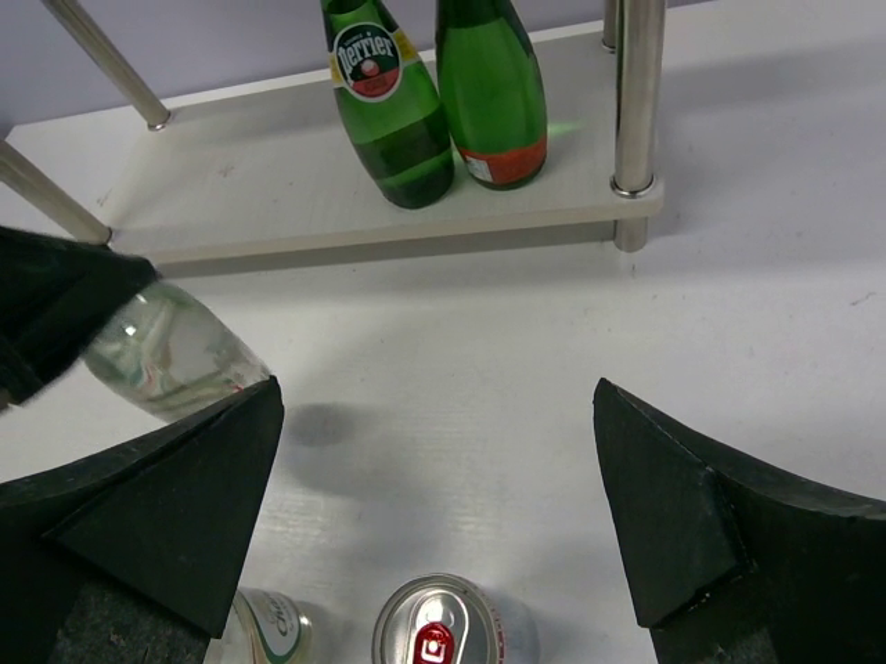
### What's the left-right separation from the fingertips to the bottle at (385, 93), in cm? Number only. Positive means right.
-3.8

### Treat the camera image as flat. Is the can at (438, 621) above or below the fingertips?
Below

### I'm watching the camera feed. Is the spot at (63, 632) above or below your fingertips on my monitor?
Below

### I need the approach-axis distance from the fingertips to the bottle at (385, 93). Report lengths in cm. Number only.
23.9

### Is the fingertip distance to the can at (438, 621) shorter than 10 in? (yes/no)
Yes

